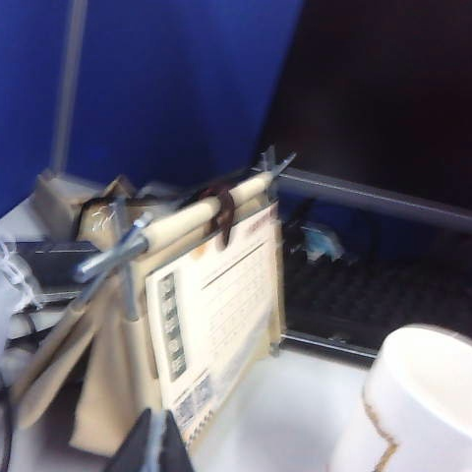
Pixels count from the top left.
Relative to the jaws, the side-to-side position of the cup seen at (432, 412) is 11.2 centimetres right.
The fingertips would draw level with the cup seen at (432, 412) after a forward move of 7.4 centimetres.
